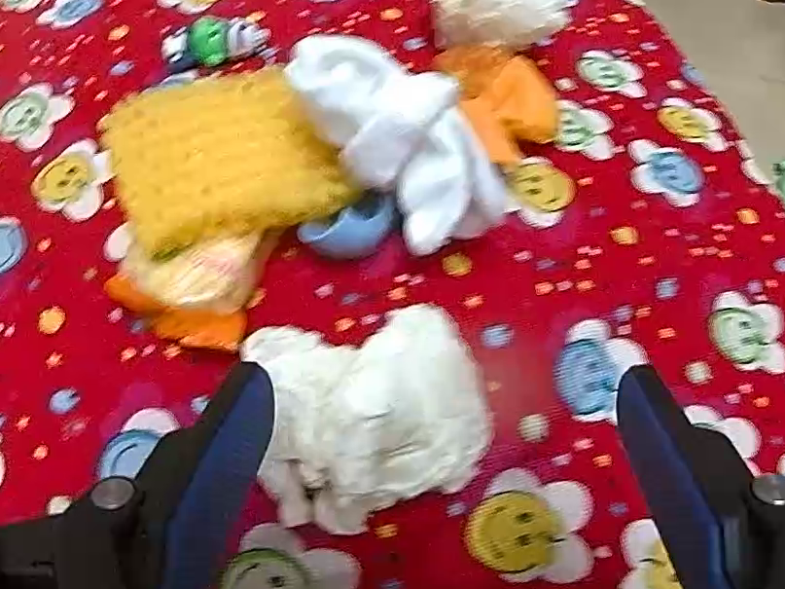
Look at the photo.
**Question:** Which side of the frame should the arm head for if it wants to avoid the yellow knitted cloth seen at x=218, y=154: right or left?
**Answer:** right

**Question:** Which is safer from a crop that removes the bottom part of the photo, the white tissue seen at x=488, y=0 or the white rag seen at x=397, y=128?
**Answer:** the white tissue

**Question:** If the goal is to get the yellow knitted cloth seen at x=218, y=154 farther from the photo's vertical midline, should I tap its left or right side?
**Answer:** right

